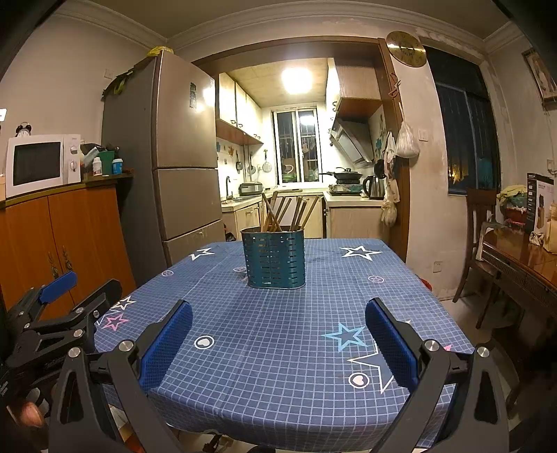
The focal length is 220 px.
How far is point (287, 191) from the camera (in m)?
3.24
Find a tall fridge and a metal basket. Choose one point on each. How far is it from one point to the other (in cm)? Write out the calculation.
Tall fridge: pixel (161, 120), depth ≈ 81.2 cm
Metal basket: pixel (275, 258), depth ≈ 48.8 cm
Gap in the image plane ≈ 82.7 cm
Depth gap = 81.2 - 48.8 = 32.4 cm
Distance = sqrt(gap in the image plane^2 + depth gap^2) = sqrt(82.7^2 + 32.4^2) = 88.8 cm
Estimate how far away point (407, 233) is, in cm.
132.6
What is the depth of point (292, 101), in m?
2.98
